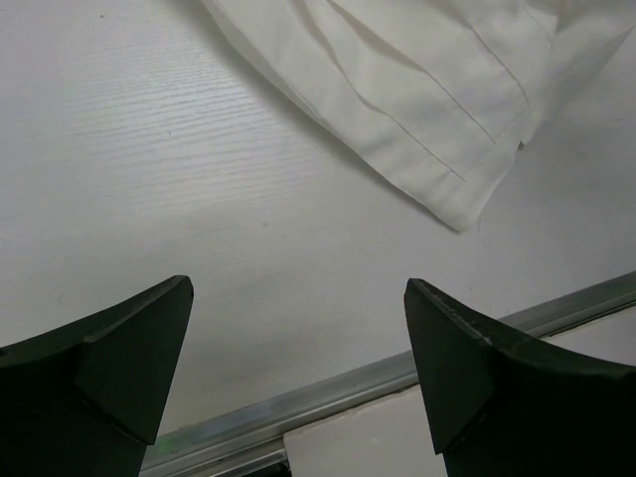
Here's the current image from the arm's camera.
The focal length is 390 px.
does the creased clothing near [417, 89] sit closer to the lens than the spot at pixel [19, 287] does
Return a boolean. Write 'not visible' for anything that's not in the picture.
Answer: False
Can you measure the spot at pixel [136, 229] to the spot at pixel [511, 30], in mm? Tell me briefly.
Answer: Around 299 mm, point to point.
